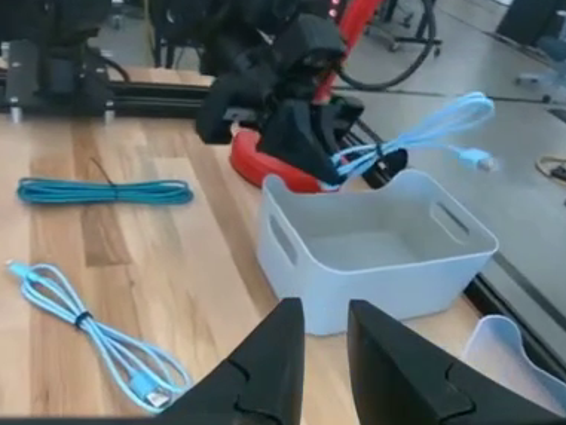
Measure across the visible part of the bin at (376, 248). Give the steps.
Real span ~ 21.8 cm
Edge pixels: (259, 258), (498, 245)
Span in the image = sqrt((498 - 259)**2 + (258 - 245)**2) = 239 px
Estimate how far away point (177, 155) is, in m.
0.604
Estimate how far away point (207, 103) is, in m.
0.392
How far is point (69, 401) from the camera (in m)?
0.319
